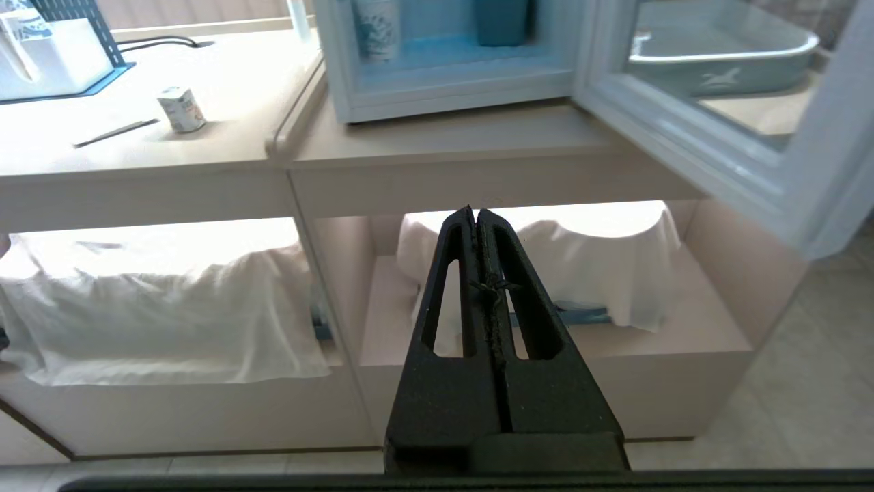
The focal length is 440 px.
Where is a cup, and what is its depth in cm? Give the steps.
Position in the image: (181, 108)
Endpoints: (167, 116), (196, 101)
Apparent span = √((196 - 167)² + (116 - 101)²) = 33 px
Real span ≈ 4.8 cm
Distance = focal length · real span / apparent span = 440 · 4.8 / 33 = 64.0 cm
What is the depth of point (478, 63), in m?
0.671
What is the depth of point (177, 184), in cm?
62.2
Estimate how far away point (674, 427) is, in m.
1.118
